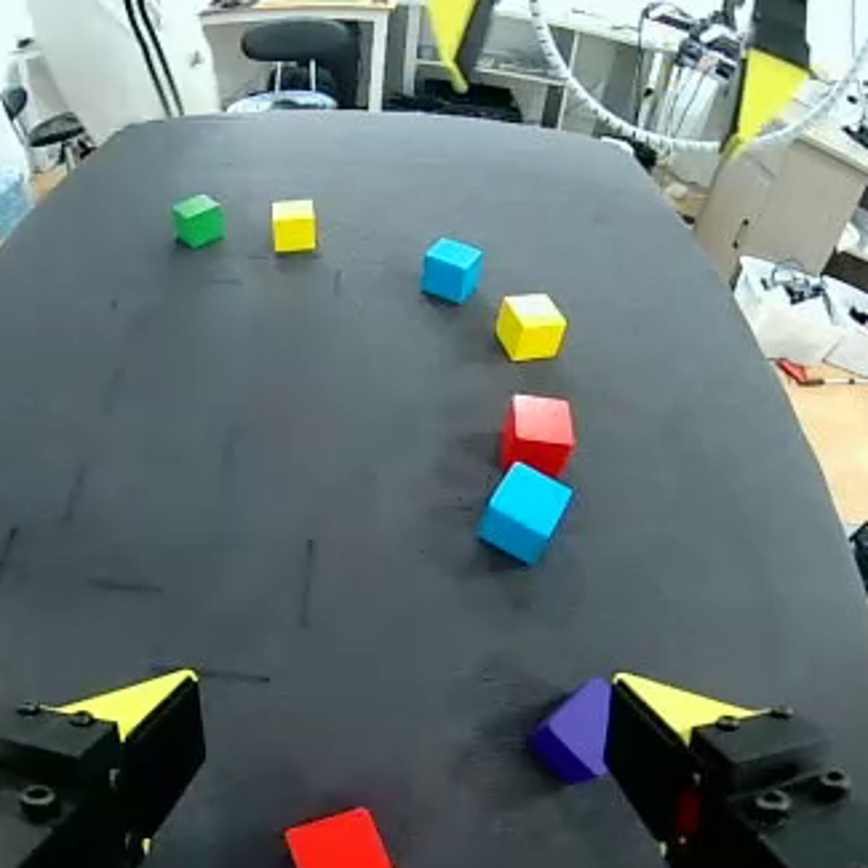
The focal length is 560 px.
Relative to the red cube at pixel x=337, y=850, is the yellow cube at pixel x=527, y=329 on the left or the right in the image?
right

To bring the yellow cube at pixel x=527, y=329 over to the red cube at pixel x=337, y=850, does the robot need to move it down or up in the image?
down

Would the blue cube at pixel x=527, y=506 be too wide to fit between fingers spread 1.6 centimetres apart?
yes

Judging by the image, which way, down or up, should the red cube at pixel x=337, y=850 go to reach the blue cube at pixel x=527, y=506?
up

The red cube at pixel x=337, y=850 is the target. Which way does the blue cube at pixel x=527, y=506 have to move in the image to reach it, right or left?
left

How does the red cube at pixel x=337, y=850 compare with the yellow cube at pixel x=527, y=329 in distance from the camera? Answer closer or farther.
closer

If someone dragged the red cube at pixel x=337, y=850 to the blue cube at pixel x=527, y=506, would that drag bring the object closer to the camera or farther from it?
farther

